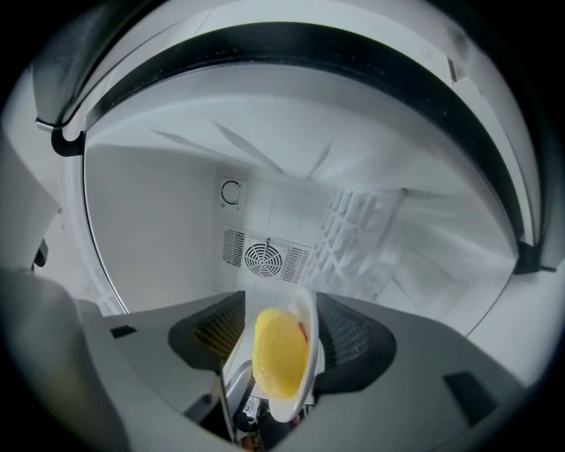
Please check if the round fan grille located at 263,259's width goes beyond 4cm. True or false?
True.
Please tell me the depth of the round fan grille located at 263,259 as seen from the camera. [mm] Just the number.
271
